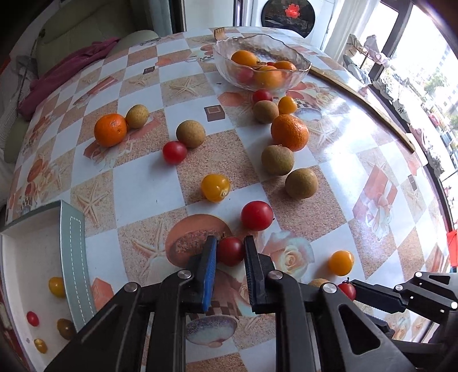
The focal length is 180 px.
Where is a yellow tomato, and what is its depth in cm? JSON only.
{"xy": [215, 186], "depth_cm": 12.8}
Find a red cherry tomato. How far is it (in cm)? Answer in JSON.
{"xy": [174, 151], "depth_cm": 13.8}
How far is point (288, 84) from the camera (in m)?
0.17
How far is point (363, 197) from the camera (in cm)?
14.9
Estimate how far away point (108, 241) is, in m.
0.12
